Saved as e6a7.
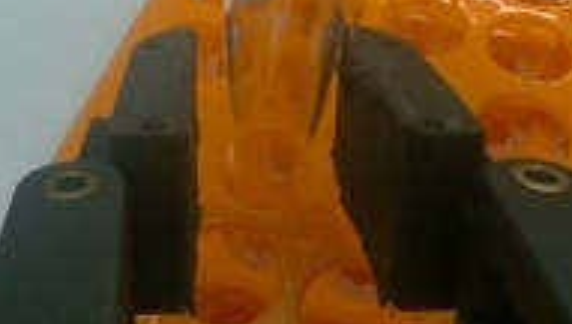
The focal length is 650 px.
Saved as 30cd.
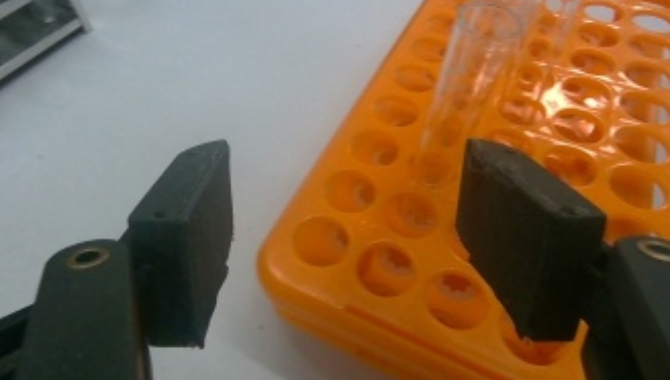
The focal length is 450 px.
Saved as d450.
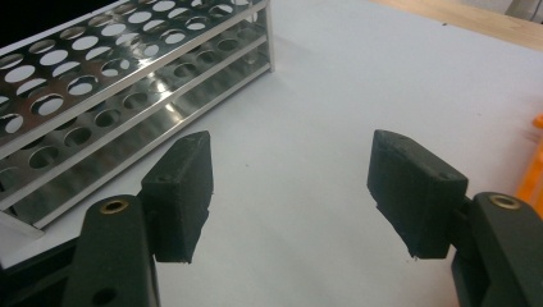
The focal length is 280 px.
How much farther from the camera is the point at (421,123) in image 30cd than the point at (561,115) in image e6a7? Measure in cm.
4.4

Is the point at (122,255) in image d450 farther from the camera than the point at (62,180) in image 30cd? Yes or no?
no

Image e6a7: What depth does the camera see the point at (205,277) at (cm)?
11.3

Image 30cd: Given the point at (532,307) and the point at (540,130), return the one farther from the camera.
point at (540,130)

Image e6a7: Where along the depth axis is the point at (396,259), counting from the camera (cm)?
8.1

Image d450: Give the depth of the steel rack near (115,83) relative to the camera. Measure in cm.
17.7

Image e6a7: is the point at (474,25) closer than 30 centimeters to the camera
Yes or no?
yes

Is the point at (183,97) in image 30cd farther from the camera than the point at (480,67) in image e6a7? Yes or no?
yes

